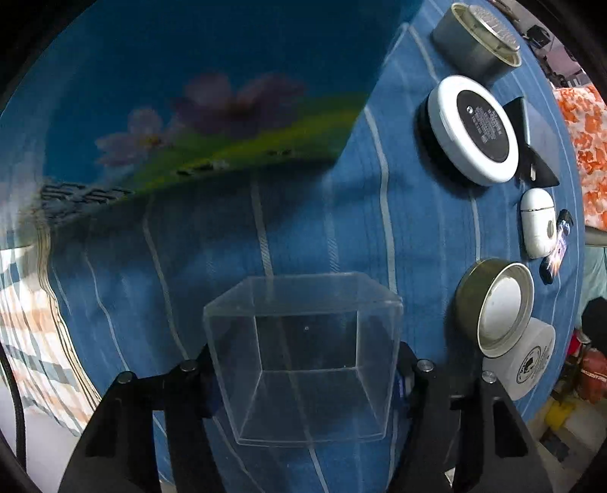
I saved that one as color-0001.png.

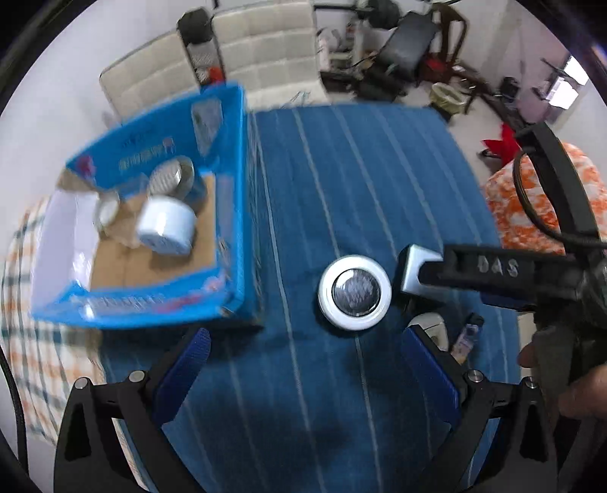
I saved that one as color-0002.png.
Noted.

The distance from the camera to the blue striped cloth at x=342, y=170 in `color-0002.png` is 11.3 inches.
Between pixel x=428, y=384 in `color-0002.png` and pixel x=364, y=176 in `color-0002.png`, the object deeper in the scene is pixel x=364, y=176 in `color-0002.png`.
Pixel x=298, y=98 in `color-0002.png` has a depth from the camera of 29.5 inches.
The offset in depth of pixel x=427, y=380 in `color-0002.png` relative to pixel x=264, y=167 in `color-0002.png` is -8.4 inches.
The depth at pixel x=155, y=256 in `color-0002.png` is 9.9 inches.
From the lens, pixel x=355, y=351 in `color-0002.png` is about 8.8 inches away.
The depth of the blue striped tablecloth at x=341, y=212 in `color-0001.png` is 4.7 inches.
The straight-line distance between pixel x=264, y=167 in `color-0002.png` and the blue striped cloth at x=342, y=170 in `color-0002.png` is 4.0 inches.
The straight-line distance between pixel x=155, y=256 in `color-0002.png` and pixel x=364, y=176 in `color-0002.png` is 11.4 inches.
